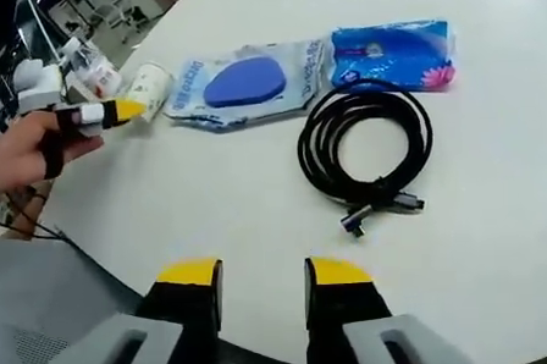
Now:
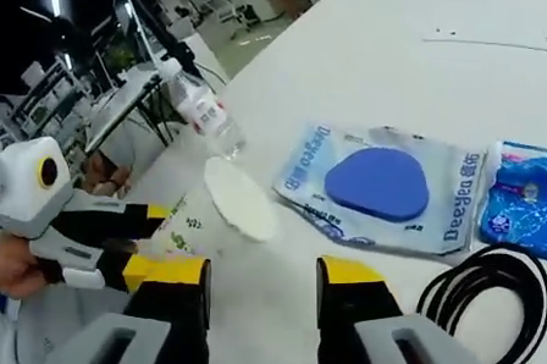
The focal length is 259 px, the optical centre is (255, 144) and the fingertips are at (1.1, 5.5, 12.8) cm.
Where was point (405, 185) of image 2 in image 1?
[264, 75]
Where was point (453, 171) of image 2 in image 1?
[302, 55]
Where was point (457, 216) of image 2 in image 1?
[307, 78]
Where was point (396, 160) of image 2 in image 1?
[255, 64]
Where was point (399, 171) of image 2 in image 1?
[258, 69]
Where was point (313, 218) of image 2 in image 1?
[198, 122]
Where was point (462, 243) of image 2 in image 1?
[314, 91]
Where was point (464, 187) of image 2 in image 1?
[310, 59]
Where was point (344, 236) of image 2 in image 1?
[224, 124]
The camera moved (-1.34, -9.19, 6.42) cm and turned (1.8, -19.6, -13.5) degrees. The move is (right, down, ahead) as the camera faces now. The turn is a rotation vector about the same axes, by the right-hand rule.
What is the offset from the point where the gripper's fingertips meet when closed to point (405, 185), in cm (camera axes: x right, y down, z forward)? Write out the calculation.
In image 1: (264, 75)
Lens distortion: too large to triangulate
Estimated depth: about 20.6 cm
Right of the camera: about 13.8 cm
Down from the camera: about 3.7 cm
Offset = (right, down, depth) - fingertips = (13.8, 3.7, 20.6) - (1.1, 5.5, 12.8) = (12.7, -1.8, 7.8) cm
Between the fingers? no
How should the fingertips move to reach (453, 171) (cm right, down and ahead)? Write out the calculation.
In image 1: (302, 55)
Lens distortion: too large to triangulate
Estimated depth: about 18.0 cm
Right of the camera: about 17.7 cm
Down from the camera: about 2.4 cm
Offset = (right, down, depth) - fingertips = (17.7, 2.4, 18.0) - (1.1, 5.5, 12.8) = (16.6, -3.1, 5.2) cm
Between the fingers? no
